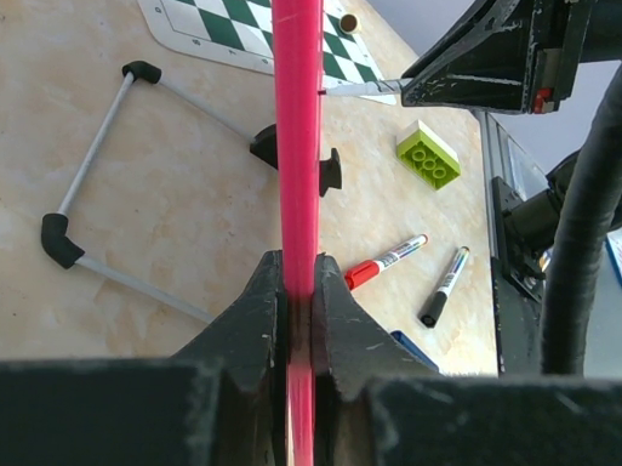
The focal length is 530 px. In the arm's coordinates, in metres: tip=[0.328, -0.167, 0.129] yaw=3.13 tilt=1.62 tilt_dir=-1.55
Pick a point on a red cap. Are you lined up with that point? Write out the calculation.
Red cap: at (366, 270)
Spot straight below the gripper: (124, 403)
Error right in the picture ≈ 0.150 m
Error up in the picture ≈ 0.134 m
Picture right, in the arm's axes = (cos(yaw), sin(yaw)) = (cos(3.13), sin(3.13)) = (-1.000, 0.012)
Picture up, in the arm's axes = (-sin(yaw), cos(yaw)) = (-0.012, -1.000)
Move = error right × picture right + error up × picture up = 0.150 × (-1.000, 0.012) + 0.134 × (-0.012, -1.000) = (-0.152, -0.132) m
Target = tip + move = (0.328, -0.167) + (-0.152, -0.132) = (0.176, -0.299) m
Length of the move = √((-0.152)² + (-0.132)²) = 0.201 m
Lined up (within 0.02 m)? 0.201 ≥ 0.02, so no
